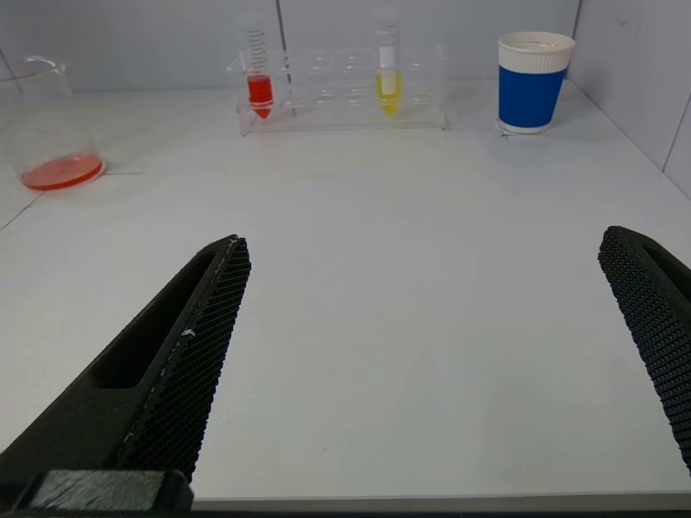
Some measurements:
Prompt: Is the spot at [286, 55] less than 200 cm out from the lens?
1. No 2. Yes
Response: 2.

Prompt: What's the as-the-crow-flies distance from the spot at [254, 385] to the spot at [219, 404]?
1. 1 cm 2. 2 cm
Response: 2.

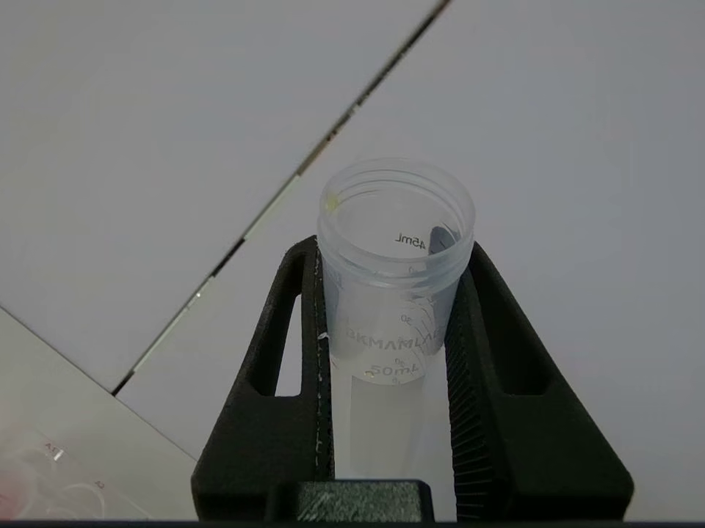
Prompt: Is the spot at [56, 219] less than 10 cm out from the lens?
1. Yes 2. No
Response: 2.

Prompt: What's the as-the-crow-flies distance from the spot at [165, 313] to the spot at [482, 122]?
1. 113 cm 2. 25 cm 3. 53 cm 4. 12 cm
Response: 2.

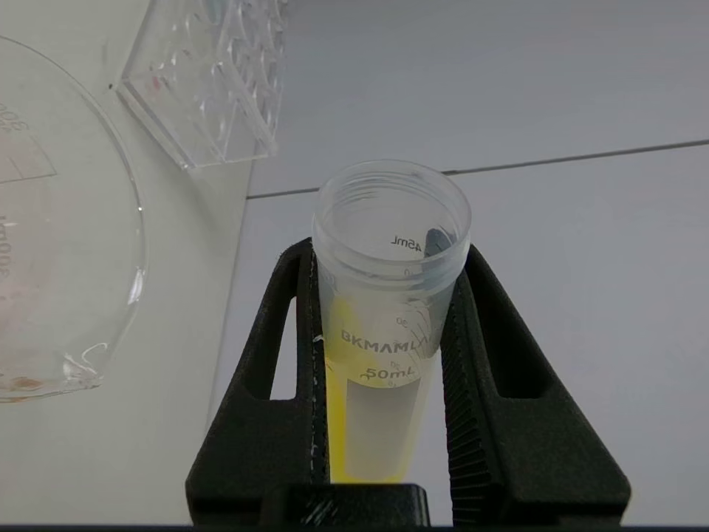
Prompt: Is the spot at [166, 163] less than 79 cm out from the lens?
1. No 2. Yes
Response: 2.

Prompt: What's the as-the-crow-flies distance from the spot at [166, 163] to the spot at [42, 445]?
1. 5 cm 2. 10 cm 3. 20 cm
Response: 3.

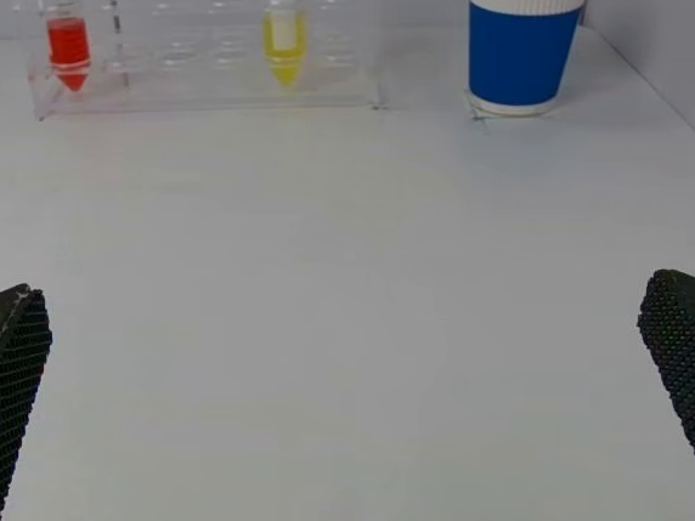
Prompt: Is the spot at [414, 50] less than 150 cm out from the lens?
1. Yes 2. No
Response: 1.

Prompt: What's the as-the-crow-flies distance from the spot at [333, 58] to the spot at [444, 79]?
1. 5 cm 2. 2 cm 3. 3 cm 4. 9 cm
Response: 4.

